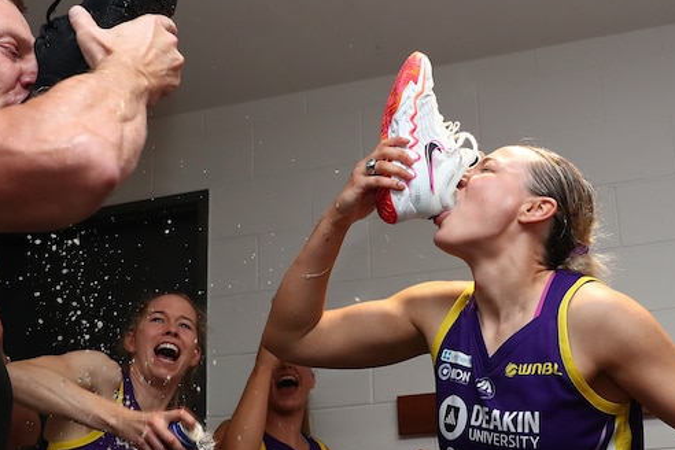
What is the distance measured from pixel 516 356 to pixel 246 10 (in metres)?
2.54

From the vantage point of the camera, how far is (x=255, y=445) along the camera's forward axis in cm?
386

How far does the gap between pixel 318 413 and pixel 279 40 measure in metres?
1.58

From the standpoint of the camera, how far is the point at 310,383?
13.9 ft

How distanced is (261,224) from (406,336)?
98.4 inches

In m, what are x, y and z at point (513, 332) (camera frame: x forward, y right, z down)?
(2.15, 0.35, 0.21)

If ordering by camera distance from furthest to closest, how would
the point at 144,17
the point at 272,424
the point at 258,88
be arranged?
the point at 258,88 → the point at 272,424 → the point at 144,17

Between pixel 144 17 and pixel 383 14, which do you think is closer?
pixel 144 17

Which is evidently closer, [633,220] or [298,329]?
[298,329]

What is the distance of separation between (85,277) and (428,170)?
3248 mm

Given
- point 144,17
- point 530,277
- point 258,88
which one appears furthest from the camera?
point 258,88

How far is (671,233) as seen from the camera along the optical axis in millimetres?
4219

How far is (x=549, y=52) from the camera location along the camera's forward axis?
4.61 m

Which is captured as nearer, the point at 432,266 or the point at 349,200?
the point at 349,200

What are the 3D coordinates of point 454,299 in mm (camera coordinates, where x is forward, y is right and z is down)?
(2370, 257, 165)

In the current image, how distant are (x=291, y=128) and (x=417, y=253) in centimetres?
88

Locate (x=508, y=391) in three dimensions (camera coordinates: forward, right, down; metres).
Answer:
(2.07, 0.33, 0.32)

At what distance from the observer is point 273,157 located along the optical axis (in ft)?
16.1

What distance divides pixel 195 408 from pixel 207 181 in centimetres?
107

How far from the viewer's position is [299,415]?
4.21 metres

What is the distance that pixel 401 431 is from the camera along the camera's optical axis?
435cm

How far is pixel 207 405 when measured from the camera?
4.65 metres

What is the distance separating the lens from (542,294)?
7.23 ft
